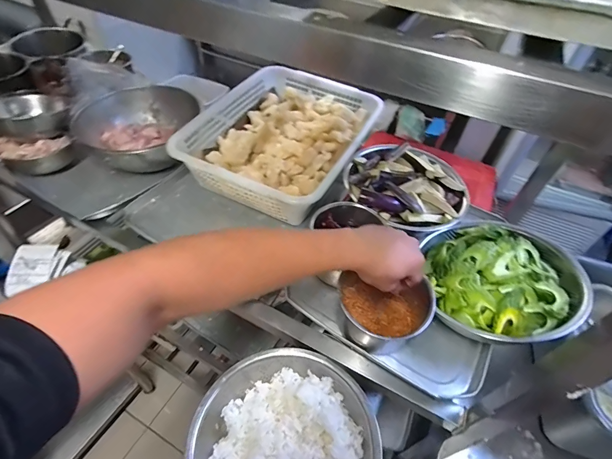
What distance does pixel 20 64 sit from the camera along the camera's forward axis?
873 mm

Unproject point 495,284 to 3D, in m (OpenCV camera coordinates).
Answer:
(0.298, 0.086, 0.526)

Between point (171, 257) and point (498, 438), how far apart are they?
706mm

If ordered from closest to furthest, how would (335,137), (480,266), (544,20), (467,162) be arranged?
(544,20), (480,266), (335,137), (467,162)

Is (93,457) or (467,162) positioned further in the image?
(467,162)

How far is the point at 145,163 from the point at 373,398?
0.816 meters

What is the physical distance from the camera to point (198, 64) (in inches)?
83.95

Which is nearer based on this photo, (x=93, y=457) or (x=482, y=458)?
(x=482, y=458)

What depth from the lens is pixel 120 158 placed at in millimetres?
684

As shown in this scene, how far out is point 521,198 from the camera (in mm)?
697

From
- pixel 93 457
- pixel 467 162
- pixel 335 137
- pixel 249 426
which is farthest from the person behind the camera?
pixel 467 162

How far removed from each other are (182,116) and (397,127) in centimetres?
124.9

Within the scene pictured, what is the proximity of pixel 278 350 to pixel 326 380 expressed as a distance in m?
0.082

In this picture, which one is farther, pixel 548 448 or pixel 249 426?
pixel 548 448

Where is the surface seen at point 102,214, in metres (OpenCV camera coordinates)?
(-0.406, -0.029, 0.669)

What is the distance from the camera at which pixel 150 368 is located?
1463 millimetres

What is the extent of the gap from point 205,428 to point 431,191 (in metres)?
0.563

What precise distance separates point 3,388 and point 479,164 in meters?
1.926

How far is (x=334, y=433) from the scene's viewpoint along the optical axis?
0.436 m

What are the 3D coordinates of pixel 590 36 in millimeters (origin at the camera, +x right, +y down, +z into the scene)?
(156, -106, 184)

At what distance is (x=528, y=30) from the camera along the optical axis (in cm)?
19.3

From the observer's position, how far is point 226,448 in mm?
426

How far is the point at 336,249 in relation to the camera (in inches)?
14.88
